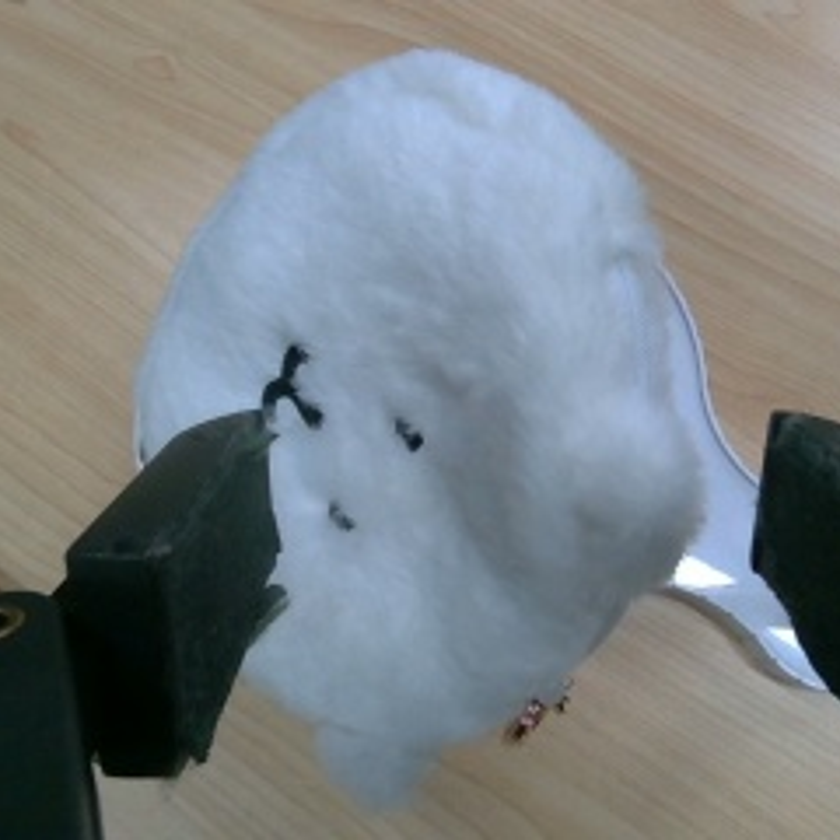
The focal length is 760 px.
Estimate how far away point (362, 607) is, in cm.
16.1
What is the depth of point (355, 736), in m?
0.16
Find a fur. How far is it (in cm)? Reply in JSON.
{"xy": [425, 243], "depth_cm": 13.3}
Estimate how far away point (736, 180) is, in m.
0.31
